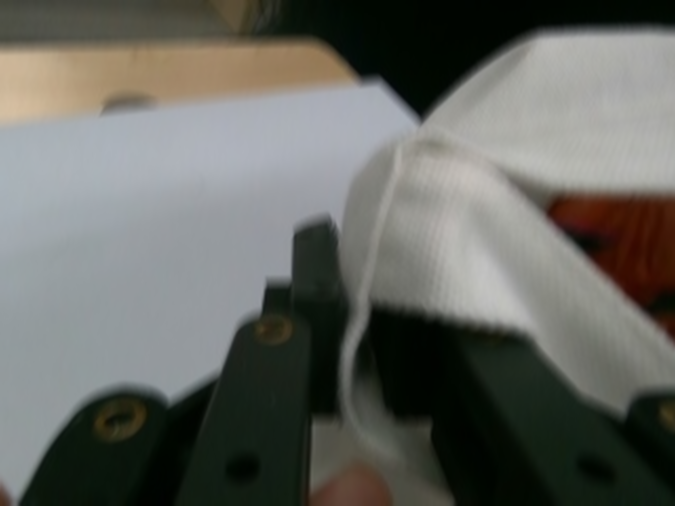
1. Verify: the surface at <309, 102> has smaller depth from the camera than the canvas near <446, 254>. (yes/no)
No.
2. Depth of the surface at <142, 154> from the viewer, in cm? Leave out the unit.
26.5
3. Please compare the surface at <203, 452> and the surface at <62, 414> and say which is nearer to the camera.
surface at <203, 452>
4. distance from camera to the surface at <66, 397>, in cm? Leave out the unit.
17.4
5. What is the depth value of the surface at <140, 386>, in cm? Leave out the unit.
18.8
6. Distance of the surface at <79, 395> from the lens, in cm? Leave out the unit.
17.6
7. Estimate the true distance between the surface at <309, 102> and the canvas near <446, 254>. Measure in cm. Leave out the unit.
32.5
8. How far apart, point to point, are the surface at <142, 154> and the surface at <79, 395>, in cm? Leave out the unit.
14.6
